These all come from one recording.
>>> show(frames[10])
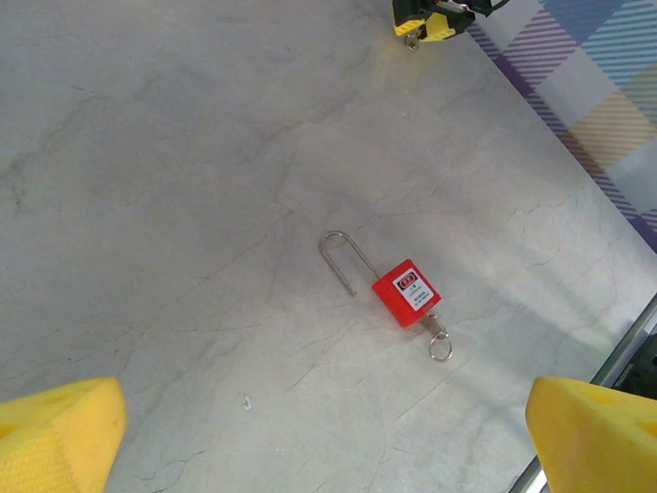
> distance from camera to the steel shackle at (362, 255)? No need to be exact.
~354 mm
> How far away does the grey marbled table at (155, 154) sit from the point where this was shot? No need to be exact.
~324 mm
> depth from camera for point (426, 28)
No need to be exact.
~537 mm
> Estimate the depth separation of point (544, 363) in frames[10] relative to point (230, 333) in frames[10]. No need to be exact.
~100 mm
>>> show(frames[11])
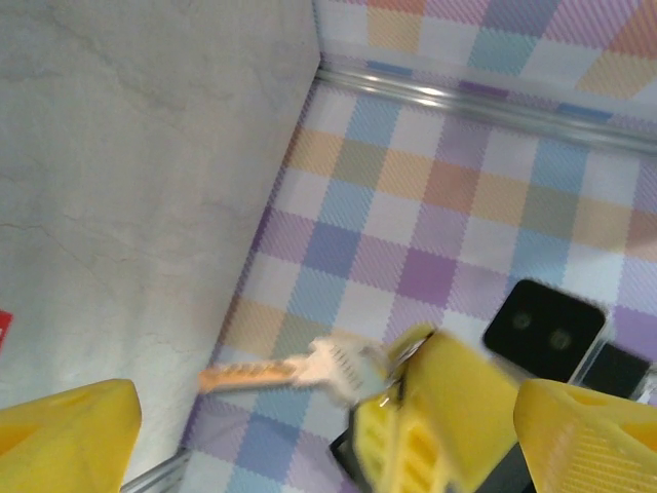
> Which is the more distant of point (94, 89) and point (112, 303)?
Point (112, 303)
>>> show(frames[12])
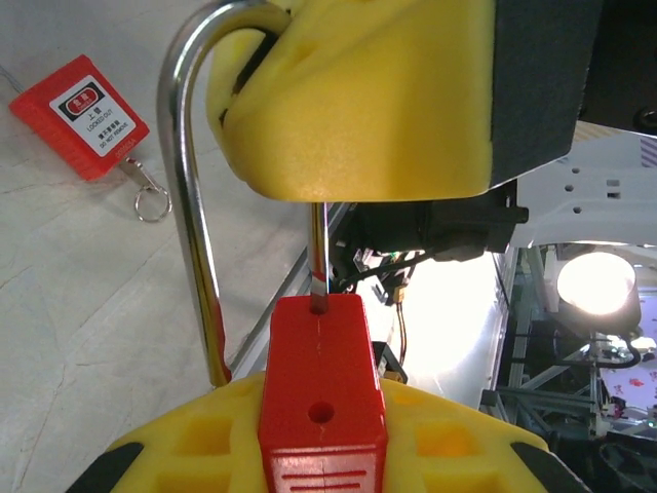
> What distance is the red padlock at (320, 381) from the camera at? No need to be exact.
~71 mm
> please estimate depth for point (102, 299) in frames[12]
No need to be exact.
~208 mm
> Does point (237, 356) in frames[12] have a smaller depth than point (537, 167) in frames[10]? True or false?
True
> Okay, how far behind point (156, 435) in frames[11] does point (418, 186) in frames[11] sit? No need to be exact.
~230 mm
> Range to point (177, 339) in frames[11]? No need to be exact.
~494 mm
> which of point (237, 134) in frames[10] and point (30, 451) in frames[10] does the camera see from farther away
Point (237, 134) in frames[10]
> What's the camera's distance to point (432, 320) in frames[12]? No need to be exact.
~574 mm
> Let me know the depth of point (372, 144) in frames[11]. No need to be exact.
~776 mm
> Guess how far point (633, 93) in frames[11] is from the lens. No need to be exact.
~633 mm
